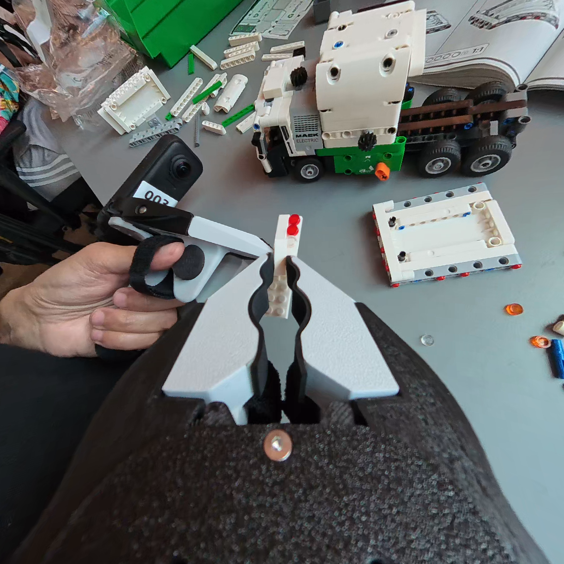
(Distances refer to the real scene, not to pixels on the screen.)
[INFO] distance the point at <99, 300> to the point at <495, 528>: 23.7 cm.
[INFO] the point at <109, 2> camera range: 43.1 cm.
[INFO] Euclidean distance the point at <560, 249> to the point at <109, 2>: 75.3 cm.
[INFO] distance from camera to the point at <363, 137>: 17.6 cm.
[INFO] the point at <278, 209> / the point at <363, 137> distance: 10.3 cm.
